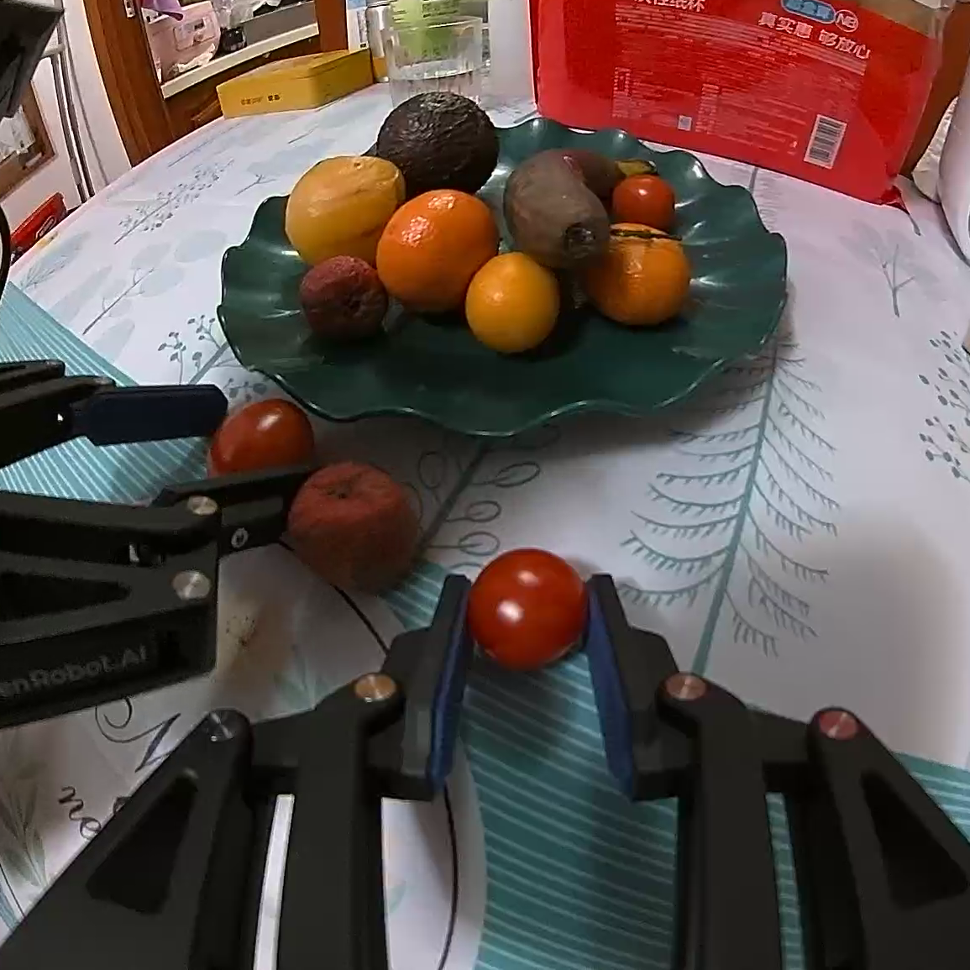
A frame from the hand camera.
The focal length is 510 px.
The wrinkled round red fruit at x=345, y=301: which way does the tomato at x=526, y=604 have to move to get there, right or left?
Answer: left
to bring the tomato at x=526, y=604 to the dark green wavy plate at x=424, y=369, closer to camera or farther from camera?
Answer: farther
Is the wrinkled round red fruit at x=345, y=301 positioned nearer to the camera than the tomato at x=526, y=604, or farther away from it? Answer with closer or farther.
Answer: farther
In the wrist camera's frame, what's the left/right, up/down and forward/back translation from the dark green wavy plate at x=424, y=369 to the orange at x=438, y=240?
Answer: 0.6 centimeters right, 4.0 centimeters up, 1.4 centimeters back
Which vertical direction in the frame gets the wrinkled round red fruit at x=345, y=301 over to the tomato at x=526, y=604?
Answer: down
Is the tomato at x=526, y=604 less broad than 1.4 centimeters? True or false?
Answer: false
